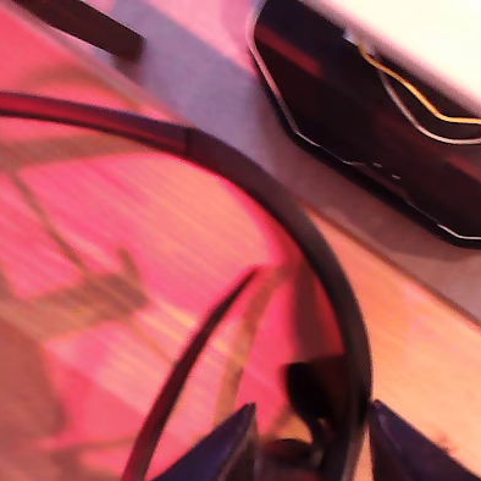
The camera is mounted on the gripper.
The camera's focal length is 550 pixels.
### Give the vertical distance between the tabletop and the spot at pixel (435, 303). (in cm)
0.0

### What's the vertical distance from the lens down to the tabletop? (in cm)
16.0

